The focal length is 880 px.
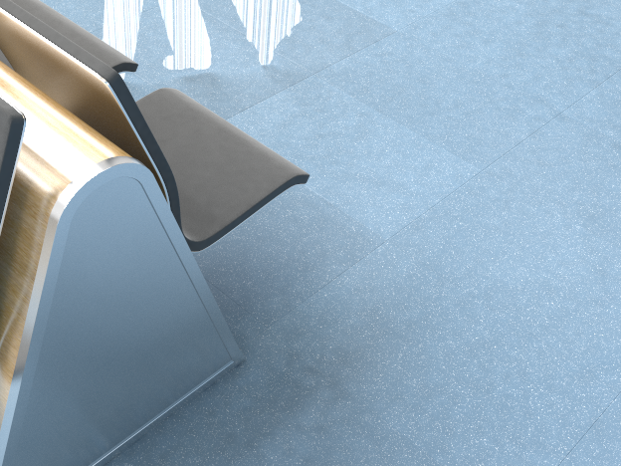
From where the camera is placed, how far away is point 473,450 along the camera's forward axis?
2053 millimetres

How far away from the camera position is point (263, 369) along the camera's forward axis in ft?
7.11

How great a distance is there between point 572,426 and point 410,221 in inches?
30.3

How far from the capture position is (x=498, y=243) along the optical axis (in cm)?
259

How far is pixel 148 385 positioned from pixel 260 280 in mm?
558

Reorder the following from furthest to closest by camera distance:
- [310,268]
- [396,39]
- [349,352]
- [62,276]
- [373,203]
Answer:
[396,39], [373,203], [310,268], [349,352], [62,276]

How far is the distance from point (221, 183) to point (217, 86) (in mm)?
1095

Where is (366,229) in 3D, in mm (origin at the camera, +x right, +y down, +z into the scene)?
(163, -11, 2581)

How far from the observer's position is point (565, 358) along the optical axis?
2.28 metres

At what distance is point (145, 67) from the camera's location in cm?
312

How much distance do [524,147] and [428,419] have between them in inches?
47.1

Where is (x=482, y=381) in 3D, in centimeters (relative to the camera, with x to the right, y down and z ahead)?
(42, 37, 220)

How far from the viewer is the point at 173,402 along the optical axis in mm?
2030

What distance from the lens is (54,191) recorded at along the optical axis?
4.70ft

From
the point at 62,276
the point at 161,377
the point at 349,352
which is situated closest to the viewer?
the point at 62,276

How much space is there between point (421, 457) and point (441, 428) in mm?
96

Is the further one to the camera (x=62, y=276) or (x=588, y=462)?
(x=588, y=462)

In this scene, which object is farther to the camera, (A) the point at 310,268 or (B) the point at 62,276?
(A) the point at 310,268

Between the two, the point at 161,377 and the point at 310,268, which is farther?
the point at 310,268

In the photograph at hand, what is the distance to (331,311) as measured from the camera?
7.65ft

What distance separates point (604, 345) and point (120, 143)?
137 cm

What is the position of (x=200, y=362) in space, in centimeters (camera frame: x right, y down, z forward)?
(-25, 30, 203)

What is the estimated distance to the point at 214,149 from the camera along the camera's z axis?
2.13m
